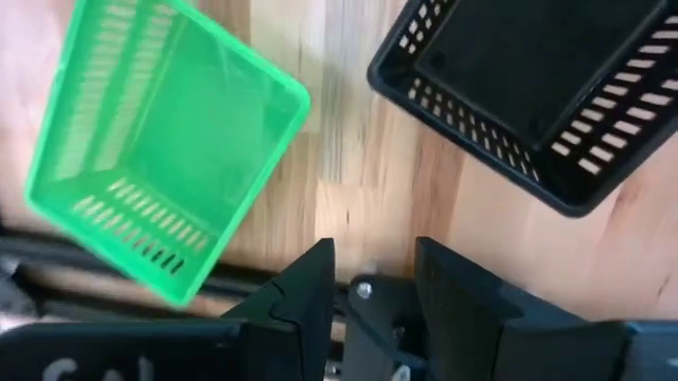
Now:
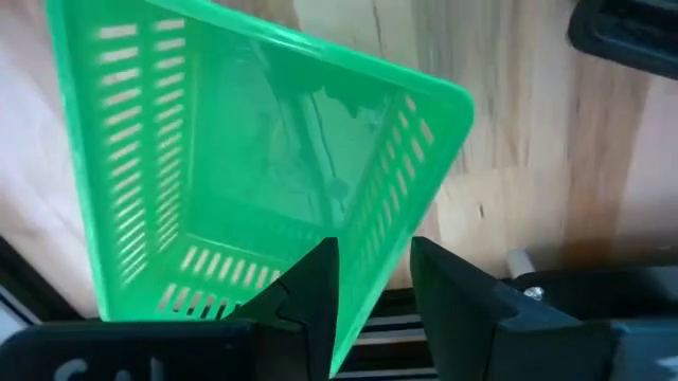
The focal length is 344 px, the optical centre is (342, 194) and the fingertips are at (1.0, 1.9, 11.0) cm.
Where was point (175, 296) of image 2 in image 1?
[91, 205]
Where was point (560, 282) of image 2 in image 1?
[386, 283]
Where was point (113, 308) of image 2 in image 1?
[36, 193]
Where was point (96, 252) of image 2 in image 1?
[40, 148]
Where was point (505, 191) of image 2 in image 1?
[366, 206]
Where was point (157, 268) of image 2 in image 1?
[86, 180]
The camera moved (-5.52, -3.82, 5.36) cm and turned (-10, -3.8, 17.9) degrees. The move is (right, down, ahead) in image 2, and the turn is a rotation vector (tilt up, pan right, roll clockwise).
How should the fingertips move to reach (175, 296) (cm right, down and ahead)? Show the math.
Same point in image 1: (91, 205)
Lens distortion: small
Corrected for the turn = (91, 205) rotated by (10, 3.8, -17.9) degrees = (132, 216)
Disparity in y = 216 − 296 = -80 px
Pixels from centre = 216 − 194 = 22 px
Depth = (focal length × move down − pixels from centre × move ahead) ÷ disparity = (344 × (-3.82) − 22 × 5.36) ÷ (-80) = (-1314.08 − 117.92) ÷ (-80) = -1432 ÷ (-80) = 17.9 cm
Right of the camera = (x − centre x) × depth ÷ focal length = (175 − 342) × 17.9 ÷ 344 = -8.7 cm
Down from the camera = (y − centre y) × depth ÷ focal length = (296 − 194) × 17.9 ÷ 344 = 5.3 cm
Offset = (right, down, depth) − fingertips = (-8.7, 5.3, 17.9) − (1.0, 1.9, 11.0) = (-9.7, 3.4, 6.9) cm
Between the fingers? no
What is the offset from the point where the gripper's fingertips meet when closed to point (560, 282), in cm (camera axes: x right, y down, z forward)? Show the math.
Same point in image 1: (386, 283)
Lens distortion: small
Corrected for the turn = (386, 283) rotated by (10, 3.8, -17.9) degrees = (424, 202)
Disparity in x = 424 − 560 = -136 px
Pixels from centre = 424 − 342 = 82 px
Depth = (focal length × move right − pixels from centre × move ahead) ÷ disparity = (344 × (-5.52) − 82 × 5.36) ÷ (-136) = (-1898.88 − 439.52) ÷ (-136) = -2338.4 ÷ (-136) = 17.2 cm
Right of the camera ≈ 11.1 cm
Down from the camera ≈ 4.4 cm
Offset = (right, down, depth) − fingertips = (11.1, 4.4, 17.2) − (1.0, 1.9, 11.0) = (10.1, 2.5, 6.2) cm
Between the fingers? no
